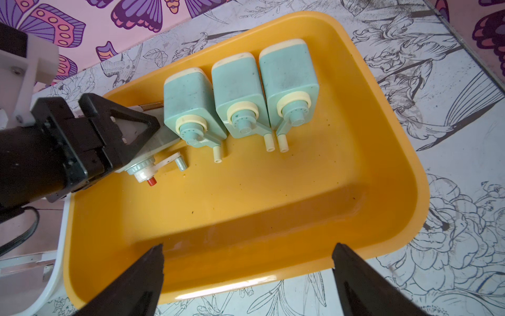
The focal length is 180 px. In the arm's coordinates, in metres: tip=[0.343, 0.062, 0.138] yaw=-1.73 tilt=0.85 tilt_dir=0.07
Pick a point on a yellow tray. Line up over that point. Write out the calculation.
Yellow tray: pixel (273, 213)
Spot straight below the gripper: (274, 240)
Error right in the picture ≈ -0.001 m
Error up in the picture ≈ 0.027 m
Picture right, in the arm's axes = (cos(yaw), sin(yaw)) = (cos(-1.73), sin(-1.73)) = (-0.159, -0.987)
Picture up, in the arm's axes = (-sin(yaw), cos(yaw)) = (0.987, -0.159)
Move = error right · picture right + error up · picture up = -0.001 · (-0.159, -0.987) + 0.027 · (0.987, -0.159) = (0.027, -0.003) m
New position = tip + move = (0.343, 0.062) + (0.027, -0.003) = (0.370, 0.059) m
Distance to move = √(0.027² + (-0.003)²) = 0.027 m
Lined up to begin with (within 0.02 m)? 0.027 ≥ 0.02, so no
